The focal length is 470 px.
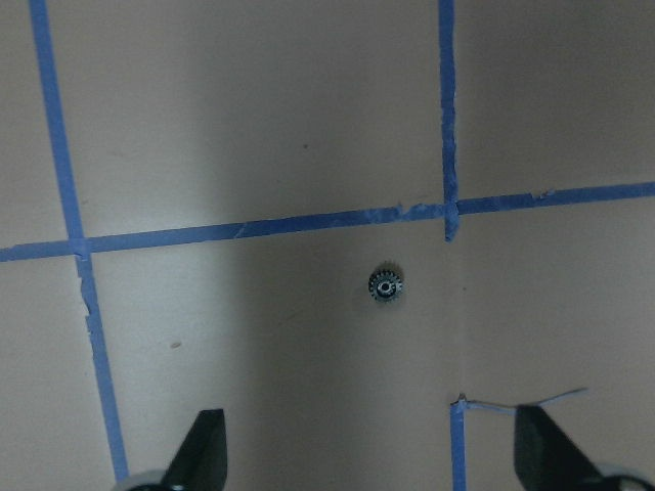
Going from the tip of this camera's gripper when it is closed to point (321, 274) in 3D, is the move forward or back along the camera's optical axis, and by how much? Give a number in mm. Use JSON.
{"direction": "forward", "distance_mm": 152}

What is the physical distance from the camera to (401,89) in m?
0.292

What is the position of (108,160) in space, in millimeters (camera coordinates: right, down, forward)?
(-137, -52, 290)

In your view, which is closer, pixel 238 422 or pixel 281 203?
pixel 281 203

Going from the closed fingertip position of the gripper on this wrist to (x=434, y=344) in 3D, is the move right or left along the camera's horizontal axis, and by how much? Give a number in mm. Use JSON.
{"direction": "right", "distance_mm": 59}

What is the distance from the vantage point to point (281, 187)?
0.983ft

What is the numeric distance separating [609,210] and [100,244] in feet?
1.091

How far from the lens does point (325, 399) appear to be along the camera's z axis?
33.0 cm

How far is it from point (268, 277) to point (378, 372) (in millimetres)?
101

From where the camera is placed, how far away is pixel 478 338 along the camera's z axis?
32.8 cm

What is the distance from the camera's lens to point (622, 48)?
29.5 centimetres

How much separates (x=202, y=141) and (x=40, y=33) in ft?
0.359

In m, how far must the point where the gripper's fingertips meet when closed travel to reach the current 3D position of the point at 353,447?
0.198

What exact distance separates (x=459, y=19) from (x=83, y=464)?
38.5cm

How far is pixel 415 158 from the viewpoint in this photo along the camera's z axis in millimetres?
301

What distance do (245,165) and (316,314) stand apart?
0.108 meters

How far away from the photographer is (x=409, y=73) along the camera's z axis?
0.290 metres

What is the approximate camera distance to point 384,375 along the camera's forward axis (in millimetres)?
329

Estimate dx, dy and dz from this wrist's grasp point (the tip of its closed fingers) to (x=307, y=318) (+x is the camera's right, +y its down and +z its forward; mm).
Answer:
(-28, -9, 157)

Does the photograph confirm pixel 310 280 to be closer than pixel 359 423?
Yes

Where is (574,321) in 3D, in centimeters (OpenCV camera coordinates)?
(16.9, 5.4, 33.0)

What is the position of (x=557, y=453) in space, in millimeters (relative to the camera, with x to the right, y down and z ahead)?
(56, 52, 118)

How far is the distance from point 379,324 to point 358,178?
0.327ft

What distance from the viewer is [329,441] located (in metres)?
0.336
